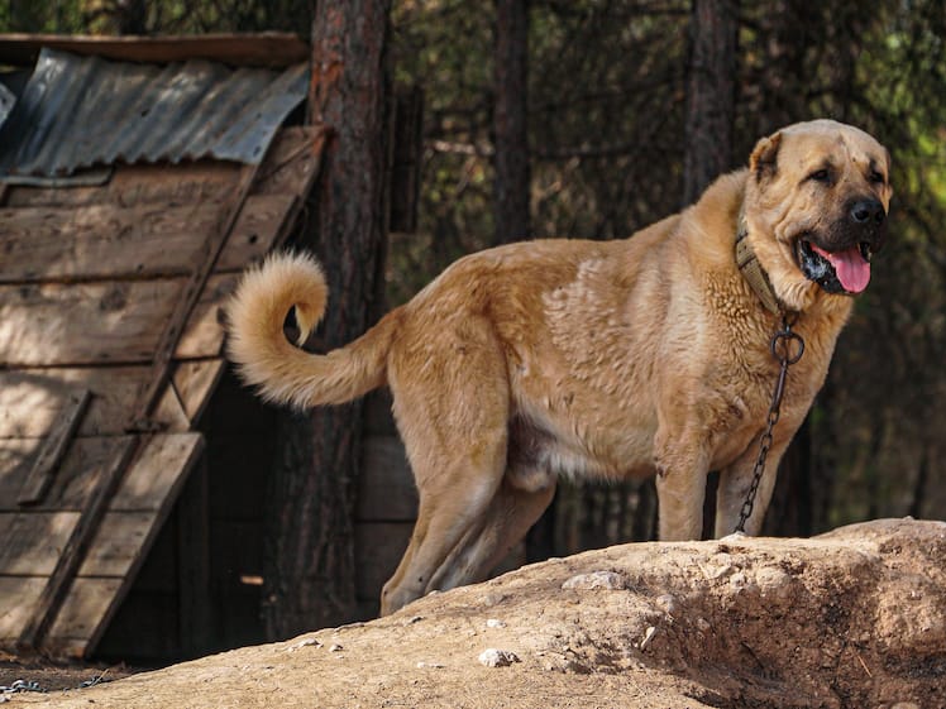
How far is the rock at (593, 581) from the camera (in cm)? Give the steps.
Endpoints: (563, 583), (626, 582)
Physical size ≈ 19.7 cm
Size in the image = √((626 - 563)² + (583 - 582)²) = 63 px
Focal length ≈ 2850 px
Depth = focal length × physical size / size in the image = 2850 × 19.7 / 63 = 891.2 cm
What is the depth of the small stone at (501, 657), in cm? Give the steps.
Endpoints: (478, 657), (520, 660)
Physical size ≈ 11.5 cm
Size in the image = √((520 - 478)² + (660 - 657)²) = 42 px
Depth = focal length × physical size / size in the image = 2850 × 11.5 / 42 = 780.4 cm
